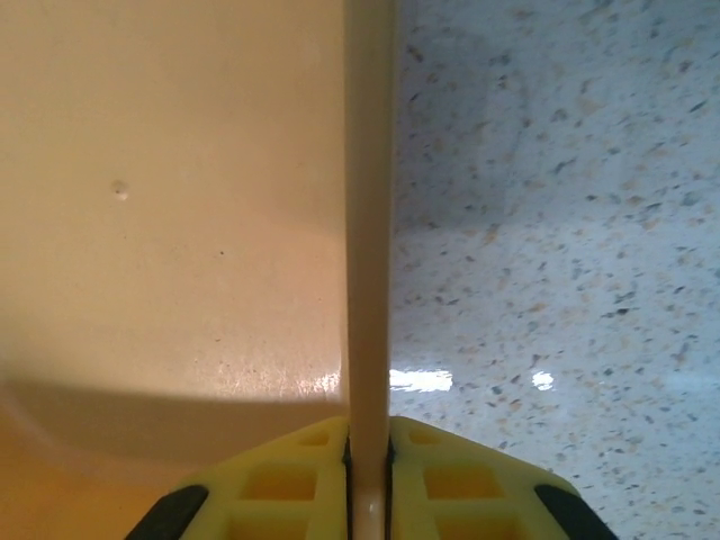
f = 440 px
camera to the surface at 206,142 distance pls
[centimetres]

11.7 centimetres

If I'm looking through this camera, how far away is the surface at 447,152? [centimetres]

11.4 centimetres

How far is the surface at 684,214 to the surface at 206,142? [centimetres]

12.6 centimetres

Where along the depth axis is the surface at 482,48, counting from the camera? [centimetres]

10.4 centimetres

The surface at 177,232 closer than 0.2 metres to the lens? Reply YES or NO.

YES

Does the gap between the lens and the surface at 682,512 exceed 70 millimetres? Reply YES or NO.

YES

